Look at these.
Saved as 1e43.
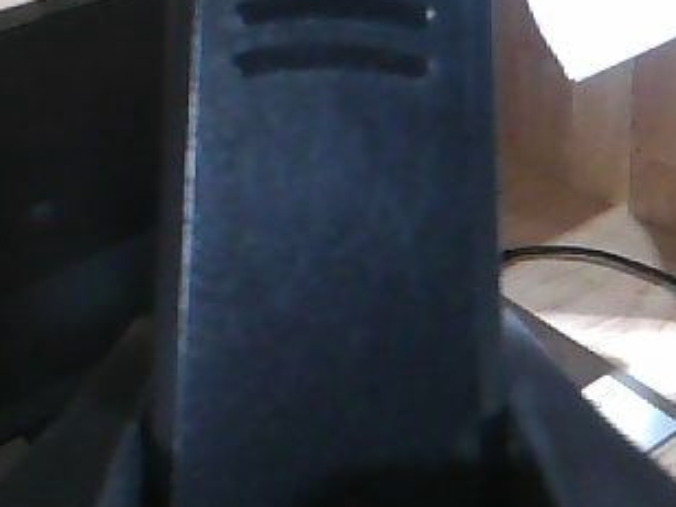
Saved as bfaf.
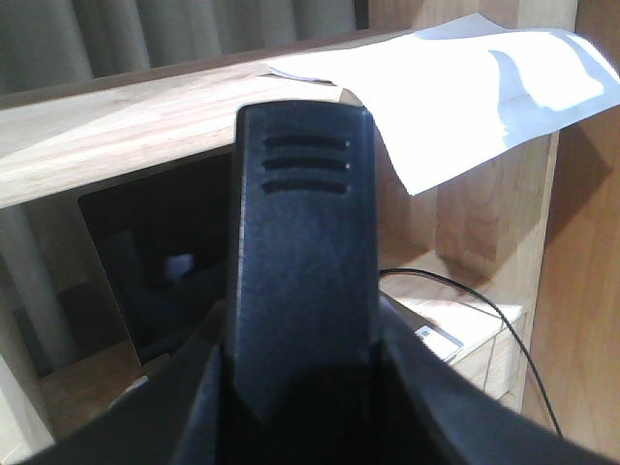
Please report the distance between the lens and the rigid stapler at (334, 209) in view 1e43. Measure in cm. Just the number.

9.8

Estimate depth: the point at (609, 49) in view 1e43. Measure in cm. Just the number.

32.0

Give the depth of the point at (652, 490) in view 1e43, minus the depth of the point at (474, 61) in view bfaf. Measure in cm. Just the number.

-30.2

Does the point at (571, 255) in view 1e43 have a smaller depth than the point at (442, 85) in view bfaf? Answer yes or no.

No.

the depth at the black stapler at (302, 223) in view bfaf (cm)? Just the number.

10.0

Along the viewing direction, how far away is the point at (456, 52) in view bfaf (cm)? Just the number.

40.4

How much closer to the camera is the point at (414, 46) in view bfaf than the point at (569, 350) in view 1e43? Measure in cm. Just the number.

15.2

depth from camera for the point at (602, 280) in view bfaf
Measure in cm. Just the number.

55.9

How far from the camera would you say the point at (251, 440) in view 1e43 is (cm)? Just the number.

9.6

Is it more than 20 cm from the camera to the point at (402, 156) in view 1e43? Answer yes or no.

No.

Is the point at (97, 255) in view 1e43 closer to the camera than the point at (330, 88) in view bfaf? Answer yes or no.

No.

